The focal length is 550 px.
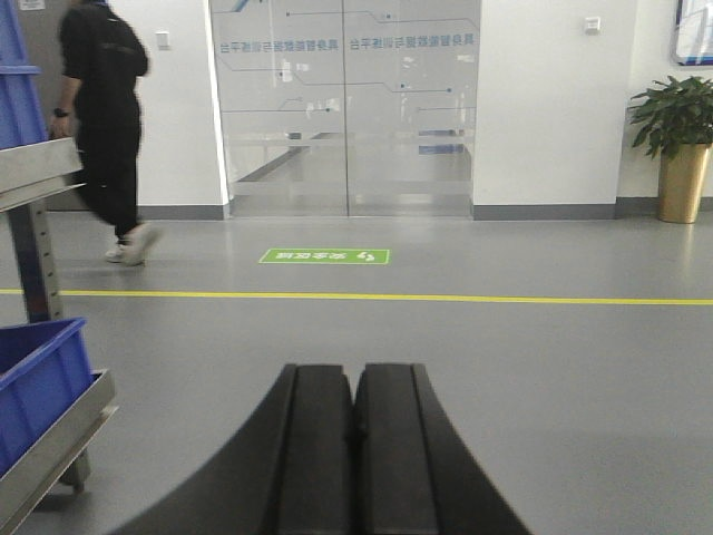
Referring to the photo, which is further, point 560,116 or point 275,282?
point 560,116

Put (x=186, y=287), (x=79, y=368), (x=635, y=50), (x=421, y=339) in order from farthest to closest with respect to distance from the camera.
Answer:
(x=635, y=50) → (x=186, y=287) → (x=421, y=339) → (x=79, y=368)

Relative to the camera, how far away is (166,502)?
0.253 ft

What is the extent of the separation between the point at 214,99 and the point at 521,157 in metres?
2.124

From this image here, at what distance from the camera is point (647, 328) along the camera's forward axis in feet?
7.159

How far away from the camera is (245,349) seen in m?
2.102

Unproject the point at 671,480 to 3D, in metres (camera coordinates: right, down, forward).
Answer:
(0.814, 0.591, 1.374)

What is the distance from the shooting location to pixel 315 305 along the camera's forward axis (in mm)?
2476

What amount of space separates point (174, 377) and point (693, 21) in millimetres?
3668

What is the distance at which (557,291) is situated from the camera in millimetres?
2567

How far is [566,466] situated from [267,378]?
0.961 metres

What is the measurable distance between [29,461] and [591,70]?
3.590 m

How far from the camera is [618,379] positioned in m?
1.830

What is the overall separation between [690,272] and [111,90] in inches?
118.50

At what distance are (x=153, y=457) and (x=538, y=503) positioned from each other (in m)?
1.009

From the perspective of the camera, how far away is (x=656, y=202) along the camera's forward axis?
3761 mm

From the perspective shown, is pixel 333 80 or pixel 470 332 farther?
pixel 333 80

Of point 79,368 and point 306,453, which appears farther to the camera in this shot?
point 79,368

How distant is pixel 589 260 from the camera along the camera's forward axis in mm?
2968

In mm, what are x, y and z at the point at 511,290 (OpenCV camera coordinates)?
(792, 222, 2599)

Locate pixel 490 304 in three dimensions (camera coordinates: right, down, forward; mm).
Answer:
(649, 272, 2433)

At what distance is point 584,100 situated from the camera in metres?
3.540

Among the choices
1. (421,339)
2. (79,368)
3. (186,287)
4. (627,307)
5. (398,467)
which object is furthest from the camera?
(186,287)
